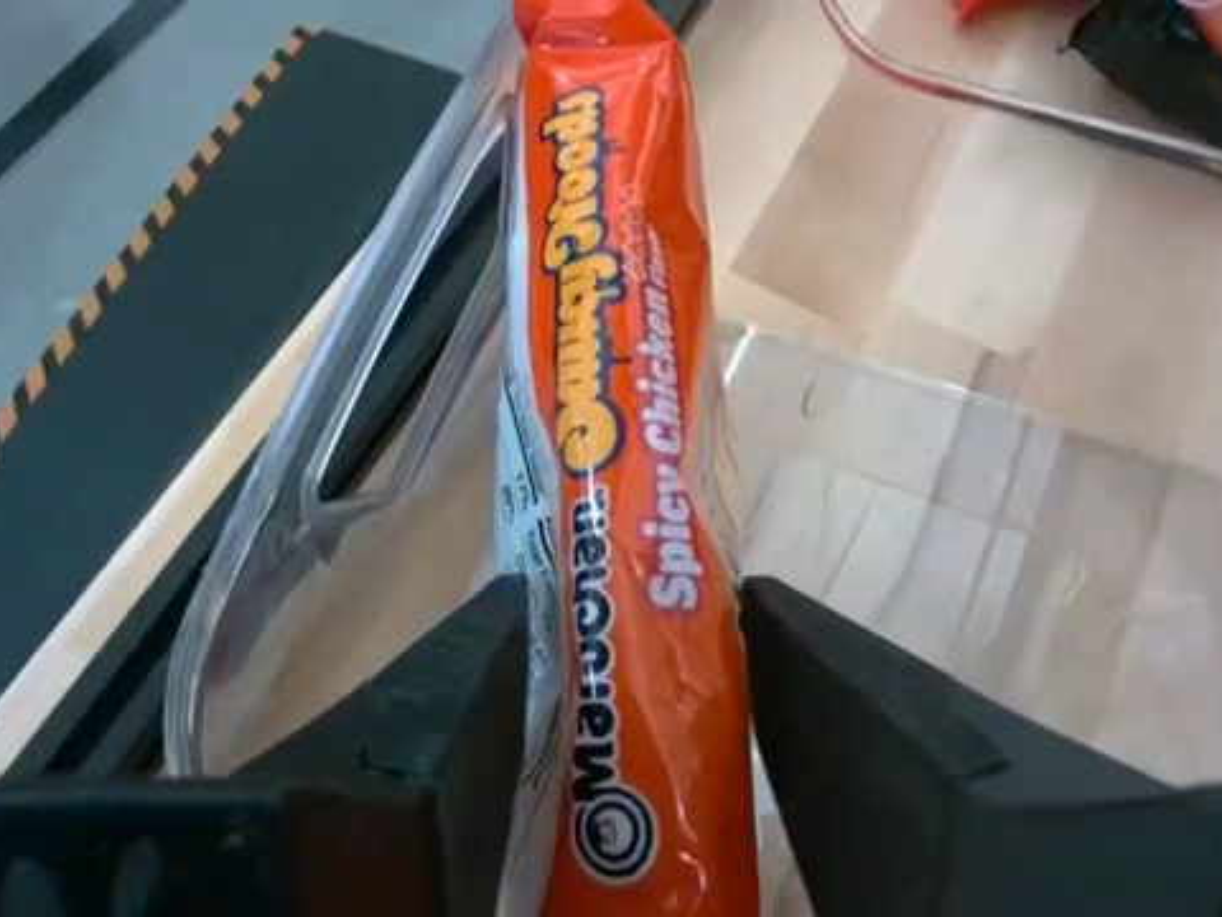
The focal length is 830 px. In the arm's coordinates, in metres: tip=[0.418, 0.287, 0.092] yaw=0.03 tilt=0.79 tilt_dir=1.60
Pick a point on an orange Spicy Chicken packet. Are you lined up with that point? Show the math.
Orange Spicy Chicken packet: at (607, 485)
Where the gripper would land, going straight down: (638, 610)
Gap right in the image ~ -0.005 m
Gap up in the image ~ 0.009 m
Image right, in the arm's axes = (cos(yaw), sin(yaw)) = (cos(0.03), sin(0.03)) = (1.000, 0.030)
Image up, in the arm's axes = (-sin(yaw), cos(yaw)) = (-0.030, 1.000)
Move = gap right * image right + gap up * image up = -0.005 * (1.000, 0.030) + 0.009 * (-0.030, 1.000) = (-0.005, 0.009) m
Target = tip + move = (0.418, 0.287) + (-0.005, 0.009) = (0.413, 0.296) m
Length of the move = sqrt((-0.005)**2 + 0.009**2) = 0.010 m
Lined up (within 0.02 m)? 0.010 < 0.02, so yes
